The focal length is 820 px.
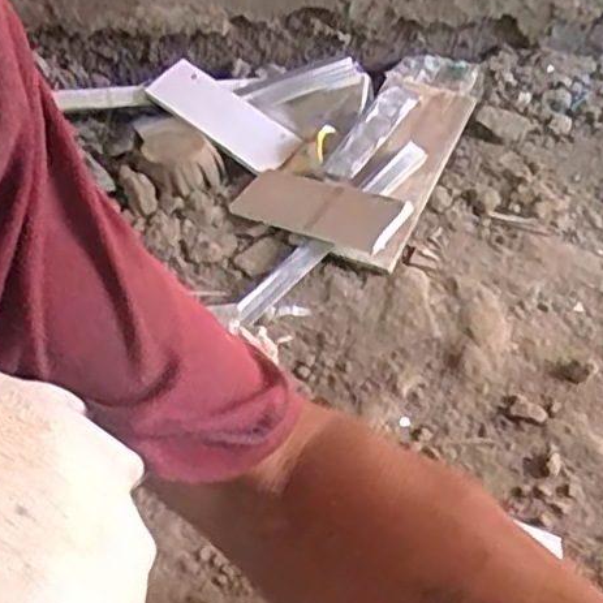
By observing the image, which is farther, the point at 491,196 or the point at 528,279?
the point at 491,196

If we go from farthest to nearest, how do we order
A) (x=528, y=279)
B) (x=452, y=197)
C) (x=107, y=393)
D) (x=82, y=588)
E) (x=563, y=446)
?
(x=452, y=197), (x=528, y=279), (x=563, y=446), (x=107, y=393), (x=82, y=588)

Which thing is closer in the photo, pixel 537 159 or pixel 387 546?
pixel 387 546

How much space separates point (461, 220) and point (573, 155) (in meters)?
0.212

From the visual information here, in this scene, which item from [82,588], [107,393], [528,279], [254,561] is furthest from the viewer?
[528,279]

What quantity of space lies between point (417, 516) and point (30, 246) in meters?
0.152

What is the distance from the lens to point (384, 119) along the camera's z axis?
3.353 ft

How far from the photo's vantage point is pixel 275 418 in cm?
27.4

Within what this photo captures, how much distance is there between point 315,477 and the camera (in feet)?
0.965

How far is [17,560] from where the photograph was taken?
192 mm

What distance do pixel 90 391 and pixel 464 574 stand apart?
12.7cm

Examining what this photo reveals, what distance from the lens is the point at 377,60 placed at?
3.805 ft

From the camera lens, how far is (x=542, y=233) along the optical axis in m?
0.922

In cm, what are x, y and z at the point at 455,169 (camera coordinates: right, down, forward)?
(19.1, -16.3, 101.6)

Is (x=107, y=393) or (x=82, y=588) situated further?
(x=107, y=393)

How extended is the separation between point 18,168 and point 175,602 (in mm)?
489

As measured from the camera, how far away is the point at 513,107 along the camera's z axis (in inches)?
43.74

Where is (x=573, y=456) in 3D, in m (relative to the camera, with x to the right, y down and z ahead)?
(0.235, 0.134, 0.708)

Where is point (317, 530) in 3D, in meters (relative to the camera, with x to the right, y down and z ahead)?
(0.005, 0.078, 0.281)

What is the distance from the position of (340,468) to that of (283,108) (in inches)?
32.61

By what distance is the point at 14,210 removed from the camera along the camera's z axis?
218 mm

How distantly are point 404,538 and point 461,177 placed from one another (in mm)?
790

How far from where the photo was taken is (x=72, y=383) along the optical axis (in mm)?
240
